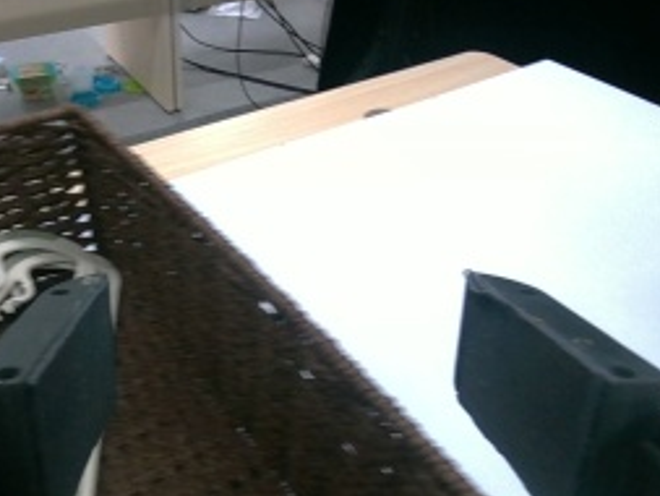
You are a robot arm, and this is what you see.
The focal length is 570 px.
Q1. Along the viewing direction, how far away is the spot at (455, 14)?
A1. Estimated at 52.2 inches.

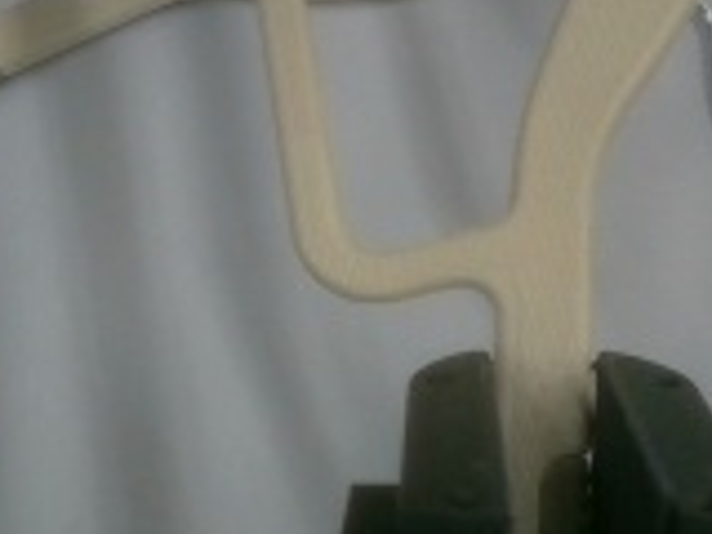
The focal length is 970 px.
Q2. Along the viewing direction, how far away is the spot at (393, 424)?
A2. Estimated at 6.1 inches.

